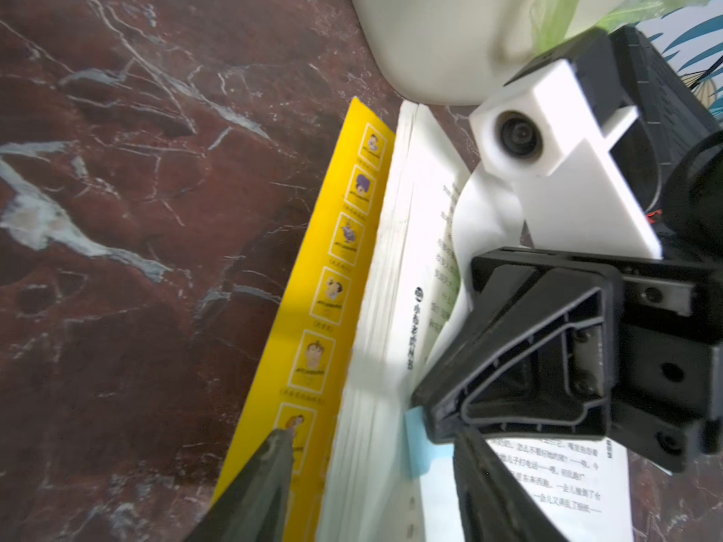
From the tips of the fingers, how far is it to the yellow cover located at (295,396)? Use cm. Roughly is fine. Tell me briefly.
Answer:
About 4 cm from the yellow cover.
